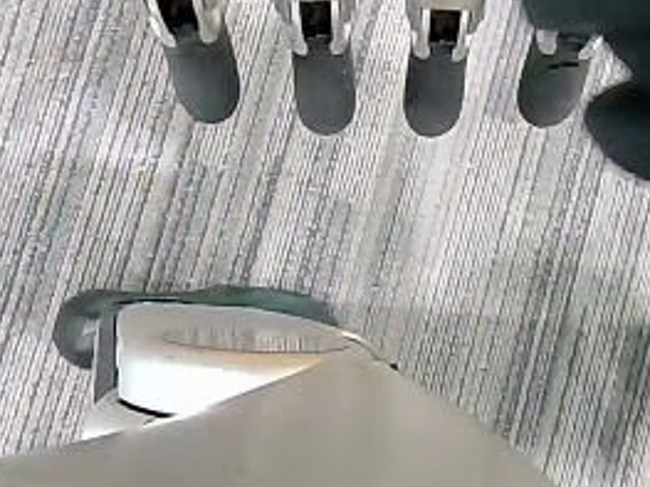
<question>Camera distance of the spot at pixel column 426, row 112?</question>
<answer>around 19.0cm</answer>
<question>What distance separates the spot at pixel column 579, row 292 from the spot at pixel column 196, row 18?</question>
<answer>around 46.4cm</answer>
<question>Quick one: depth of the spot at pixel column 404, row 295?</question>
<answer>around 54.5cm</answer>
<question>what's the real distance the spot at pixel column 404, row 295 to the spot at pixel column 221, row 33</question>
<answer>around 39.5cm</answer>
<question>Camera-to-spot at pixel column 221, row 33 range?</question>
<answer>around 16.7cm</answer>
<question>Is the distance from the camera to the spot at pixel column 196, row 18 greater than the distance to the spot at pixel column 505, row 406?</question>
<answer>no</answer>
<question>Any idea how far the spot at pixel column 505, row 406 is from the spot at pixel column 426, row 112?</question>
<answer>around 40.8cm</answer>
